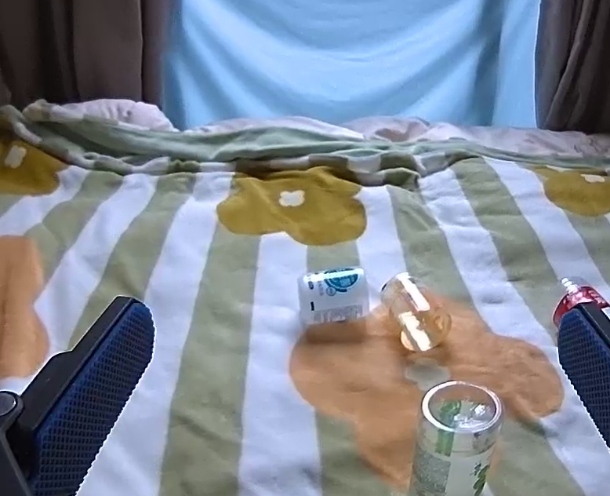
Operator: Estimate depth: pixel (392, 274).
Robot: 28.1 in
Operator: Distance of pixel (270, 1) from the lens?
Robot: 45.4 in
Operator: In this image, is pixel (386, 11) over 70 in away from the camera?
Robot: nope
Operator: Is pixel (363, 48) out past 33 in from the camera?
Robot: yep
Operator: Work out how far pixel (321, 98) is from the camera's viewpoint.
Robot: 51.4 in
